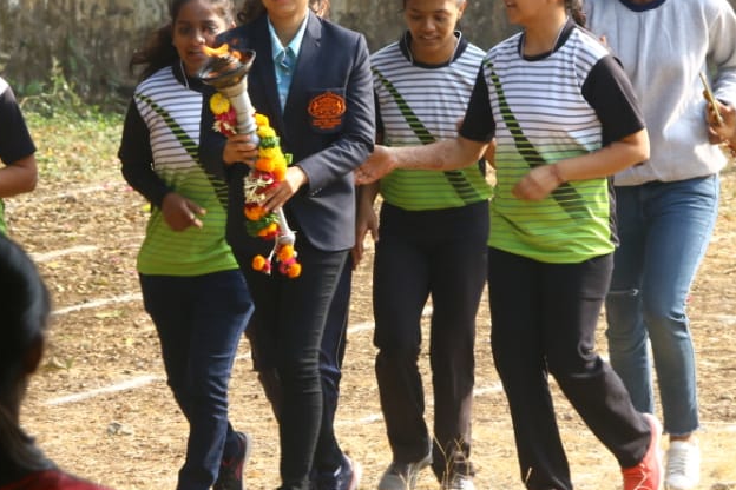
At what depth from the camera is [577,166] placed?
12.3m

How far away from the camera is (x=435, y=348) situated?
44.5 ft

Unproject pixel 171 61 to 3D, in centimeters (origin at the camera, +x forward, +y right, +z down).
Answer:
(1309, -62, -58)

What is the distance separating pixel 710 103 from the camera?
12969 mm

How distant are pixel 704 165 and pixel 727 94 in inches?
12.4

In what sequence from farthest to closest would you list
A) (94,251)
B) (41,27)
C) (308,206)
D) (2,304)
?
1. (41,27)
2. (94,251)
3. (308,206)
4. (2,304)

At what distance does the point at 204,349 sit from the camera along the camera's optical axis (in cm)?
1258

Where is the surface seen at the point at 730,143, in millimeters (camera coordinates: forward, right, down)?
(13010, 1135, -319)

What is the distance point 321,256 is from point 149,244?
92cm

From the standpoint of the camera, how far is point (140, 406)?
1653 cm

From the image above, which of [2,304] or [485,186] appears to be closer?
[2,304]

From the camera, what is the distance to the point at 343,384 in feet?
57.1

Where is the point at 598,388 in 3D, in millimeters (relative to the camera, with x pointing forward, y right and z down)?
(12640, 701, 436)

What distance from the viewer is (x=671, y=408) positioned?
13708mm

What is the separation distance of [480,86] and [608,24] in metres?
0.65

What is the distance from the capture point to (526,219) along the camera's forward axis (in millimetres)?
12490

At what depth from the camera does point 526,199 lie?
12318 millimetres

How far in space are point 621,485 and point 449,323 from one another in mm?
975

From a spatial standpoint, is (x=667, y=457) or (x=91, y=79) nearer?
(x=667, y=457)

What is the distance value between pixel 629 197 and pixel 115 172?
13.9 m

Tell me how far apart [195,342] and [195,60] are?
35.5 inches

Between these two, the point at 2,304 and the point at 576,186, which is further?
the point at 576,186

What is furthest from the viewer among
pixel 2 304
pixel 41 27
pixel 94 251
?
pixel 41 27
